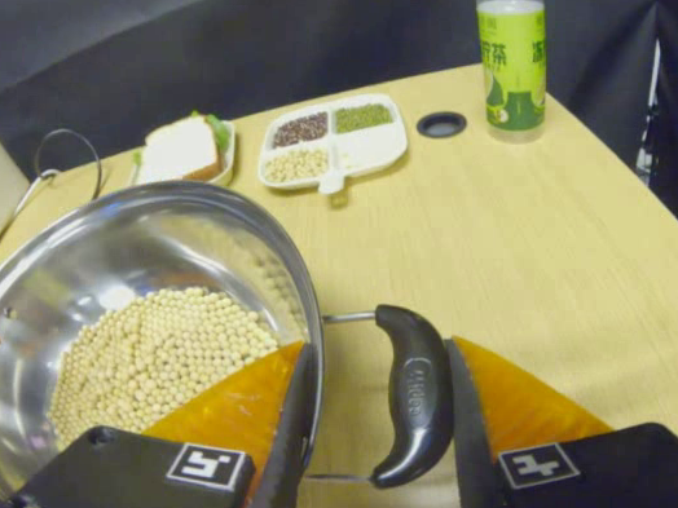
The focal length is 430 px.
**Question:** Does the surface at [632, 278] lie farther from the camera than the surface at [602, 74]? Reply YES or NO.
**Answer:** NO

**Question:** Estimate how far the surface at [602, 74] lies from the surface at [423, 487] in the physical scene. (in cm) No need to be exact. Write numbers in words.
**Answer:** Seventy-nine centimetres

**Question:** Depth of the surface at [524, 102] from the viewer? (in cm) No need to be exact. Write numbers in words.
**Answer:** Thirty-two centimetres

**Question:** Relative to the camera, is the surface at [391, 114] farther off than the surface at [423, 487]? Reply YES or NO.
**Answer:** YES

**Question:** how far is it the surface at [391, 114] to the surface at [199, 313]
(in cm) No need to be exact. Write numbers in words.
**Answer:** Thirty-three centimetres

